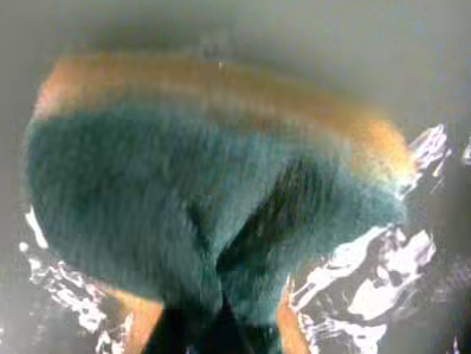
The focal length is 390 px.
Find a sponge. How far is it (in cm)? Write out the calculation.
Pixel: (208, 171)
Edges: (39, 98), (328, 252)
Apparent size = sqrt((328 - 39)^2 + (252 - 98)^2) = 327 px
Real size: about 7.9 cm
Depth = focal length * real size / apparent size = 390 * 7.9 / 327 = 9.4 cm
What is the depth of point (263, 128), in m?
0.085
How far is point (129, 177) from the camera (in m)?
0.088
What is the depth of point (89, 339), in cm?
10.9
